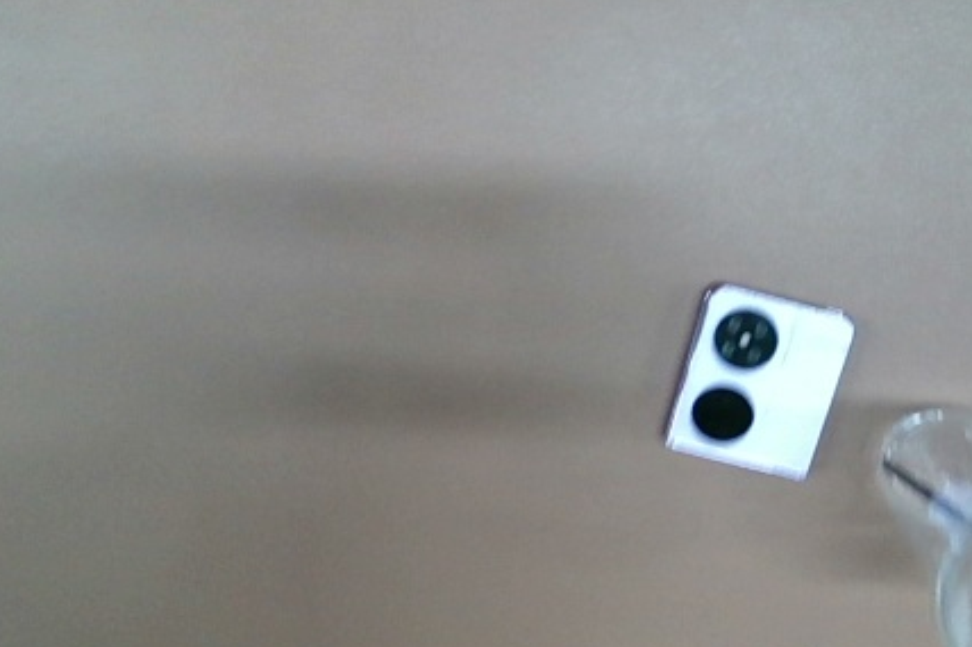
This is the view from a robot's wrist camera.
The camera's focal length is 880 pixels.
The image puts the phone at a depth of 0.439 meters.
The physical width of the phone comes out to 0.076 meters.
